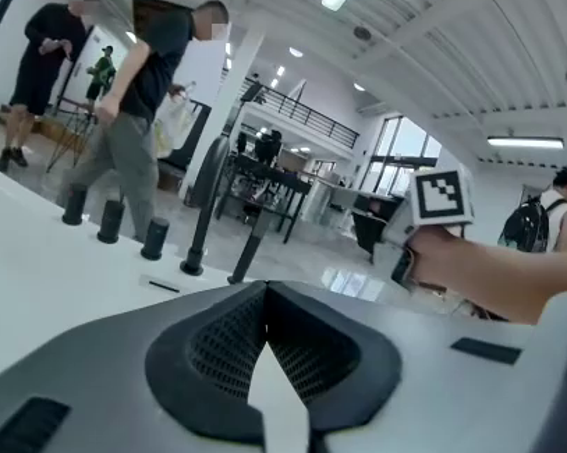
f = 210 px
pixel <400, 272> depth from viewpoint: 26.3 centimetres
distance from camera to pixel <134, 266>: 39.2 centimetres
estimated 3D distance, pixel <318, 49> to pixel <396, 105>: 164.1 centimetres
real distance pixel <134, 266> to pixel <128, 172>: 85.8 centimetres
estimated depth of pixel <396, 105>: 298.2 centimetres
